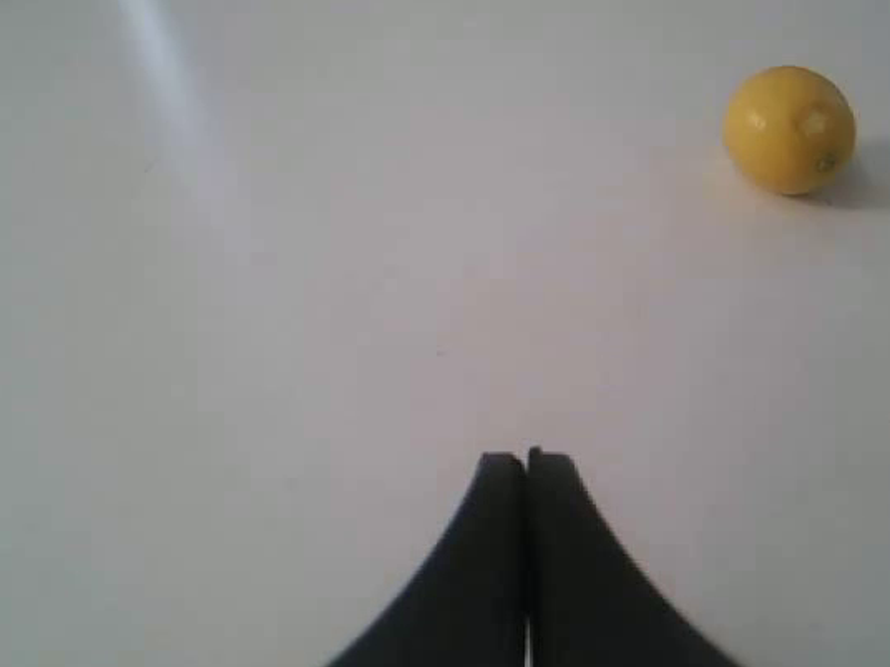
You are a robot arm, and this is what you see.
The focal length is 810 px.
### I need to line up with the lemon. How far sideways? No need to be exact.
Right by 13 cm

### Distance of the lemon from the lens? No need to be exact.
About 38 cm

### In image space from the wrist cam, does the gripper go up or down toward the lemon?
Up

